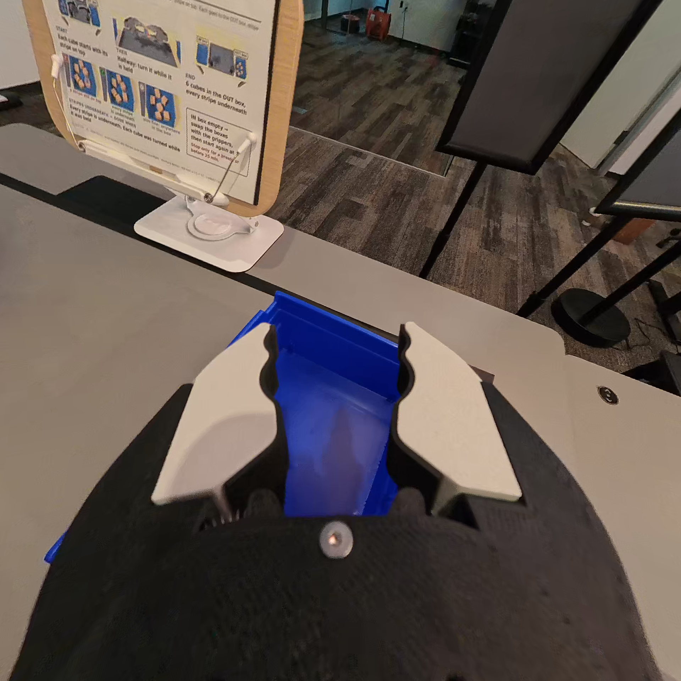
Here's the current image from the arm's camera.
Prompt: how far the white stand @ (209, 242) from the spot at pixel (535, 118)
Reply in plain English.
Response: Straight-line distance, the white stand @ (209, 242) to the spot at pixel (535, 118): 27.8 inches.

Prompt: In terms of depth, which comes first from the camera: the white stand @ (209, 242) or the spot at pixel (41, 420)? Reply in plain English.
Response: Checking the white stand @ (209, 242) against the spot at pixel (41, 420), the one with less depth is the spot at pixel (41, 420).

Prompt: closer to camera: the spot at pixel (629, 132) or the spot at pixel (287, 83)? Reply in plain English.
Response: Between the spot at pixel (629, 132) and the spot at pixel (287, 83), the one more in the foreground is the spot at pixel (287, 83).

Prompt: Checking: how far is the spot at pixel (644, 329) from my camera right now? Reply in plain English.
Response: From the viewpoint of this photo, the spot at pixel (644, 329) is 65.7 inches away.

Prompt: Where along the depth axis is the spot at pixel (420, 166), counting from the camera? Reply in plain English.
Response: The camera sees the spot at pixel (420, 166) at a depth of 97.2 inches.

